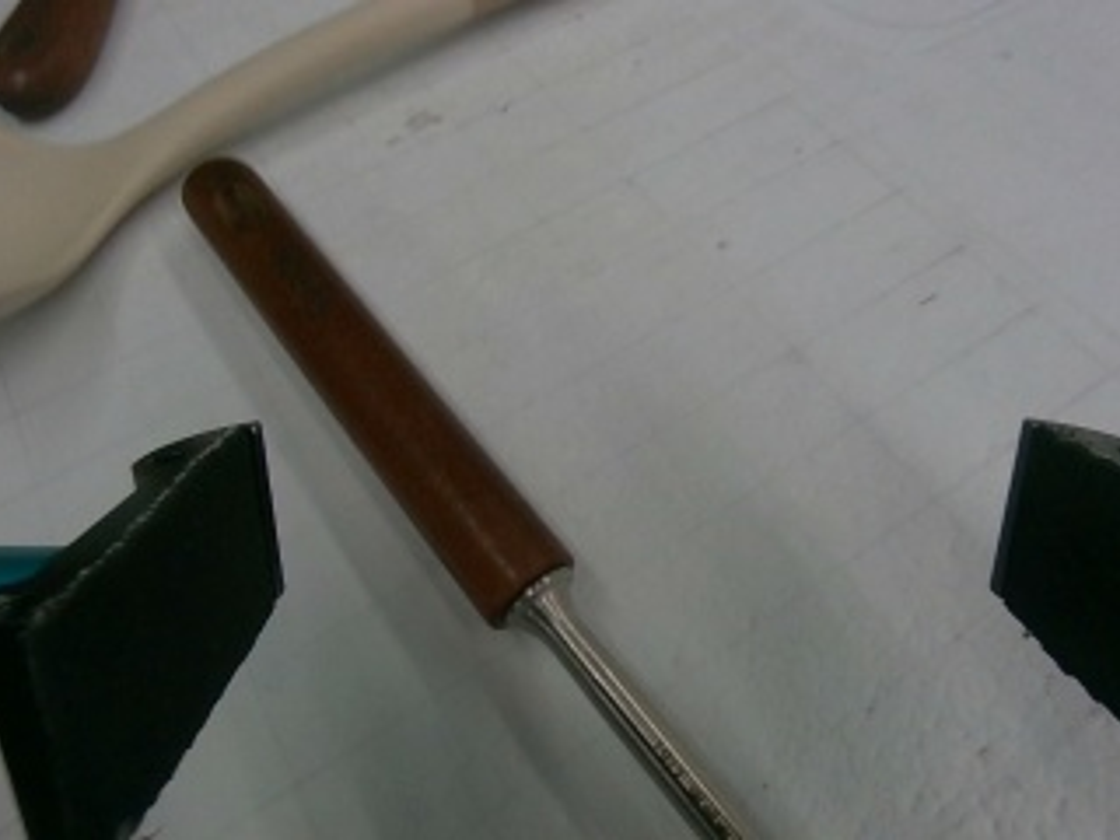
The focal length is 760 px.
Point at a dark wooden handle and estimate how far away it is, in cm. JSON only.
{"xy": [498, 551], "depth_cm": 12.0}
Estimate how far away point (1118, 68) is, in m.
0.19
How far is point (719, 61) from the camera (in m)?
0.20
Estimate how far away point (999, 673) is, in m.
0.12
